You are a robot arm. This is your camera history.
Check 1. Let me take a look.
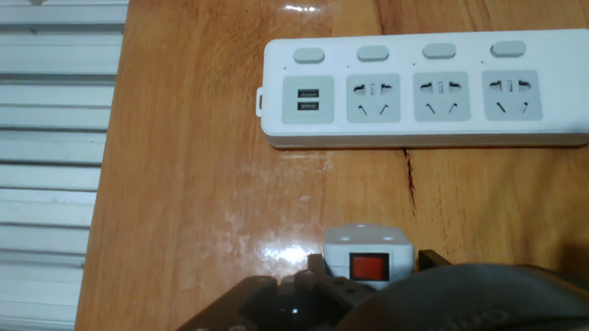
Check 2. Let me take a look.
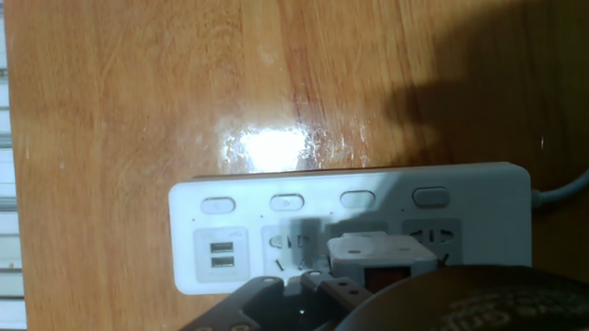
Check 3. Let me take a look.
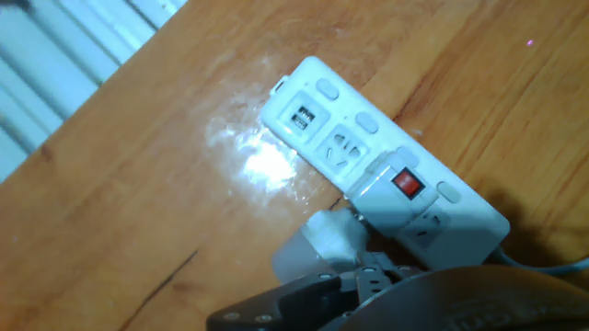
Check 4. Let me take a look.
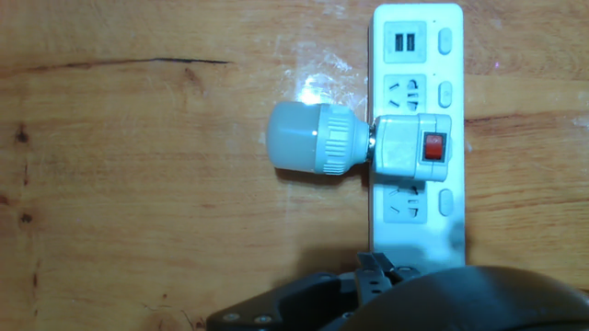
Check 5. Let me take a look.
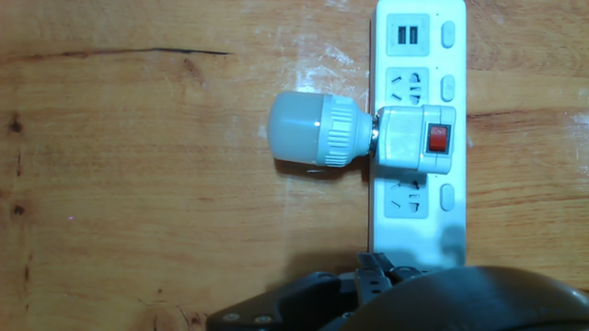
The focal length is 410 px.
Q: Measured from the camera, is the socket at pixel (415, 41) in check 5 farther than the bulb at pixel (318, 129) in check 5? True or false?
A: true
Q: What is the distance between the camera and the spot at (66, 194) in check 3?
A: 36.8 cm
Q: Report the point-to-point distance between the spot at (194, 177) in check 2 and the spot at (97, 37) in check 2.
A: 11.4 cm
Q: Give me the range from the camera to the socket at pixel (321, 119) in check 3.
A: 33.3 cm
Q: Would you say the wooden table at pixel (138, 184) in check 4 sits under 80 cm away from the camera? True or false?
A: true
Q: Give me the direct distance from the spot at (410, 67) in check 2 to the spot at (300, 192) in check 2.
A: 11.0 cm
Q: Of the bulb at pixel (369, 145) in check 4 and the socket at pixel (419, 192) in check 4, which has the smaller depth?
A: the bulb
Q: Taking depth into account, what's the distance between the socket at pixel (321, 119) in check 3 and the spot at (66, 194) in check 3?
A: 23.5 cm
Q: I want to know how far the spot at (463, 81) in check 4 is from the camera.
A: 32.4 cm
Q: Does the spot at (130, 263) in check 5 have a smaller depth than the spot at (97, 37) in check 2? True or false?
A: false
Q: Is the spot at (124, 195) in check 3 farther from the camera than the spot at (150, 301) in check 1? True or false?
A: true
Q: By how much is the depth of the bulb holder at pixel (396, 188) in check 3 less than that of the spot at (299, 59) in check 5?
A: 9.1 cm
